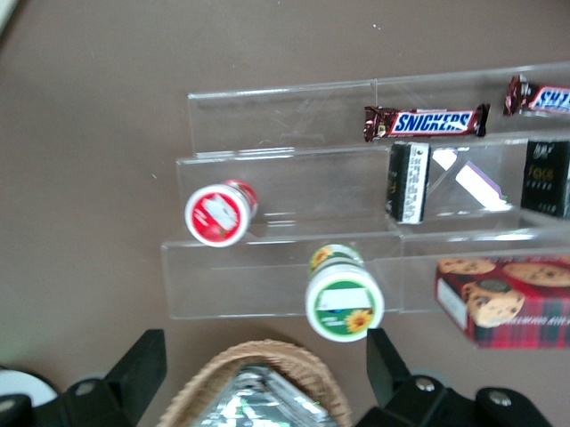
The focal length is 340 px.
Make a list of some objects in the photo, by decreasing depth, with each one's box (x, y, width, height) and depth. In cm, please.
- wicker basket: [158, 340, 194, 87], 47.6 cm
- clear acrylic tiered rack: [162, 62, 408, 256], 45.6 cm
- Snickers bar: [363, 104, 127, 38], 40.7 cm
- Snickers bar: [503, 76, 67, 40], 38.9 cm
- black box: [521, 141, 49, 78], 32.7 cm
- black box: [386, 141, 45, 83], 31.3 cm
- red white lidded jar: [184, 180, 73, 67], 30.2 cm
- white green lidded jar: [305, 244, 80, 98], 24.5 cm
- red cookie box: [436, 254, 134, 94], 23.8 cm

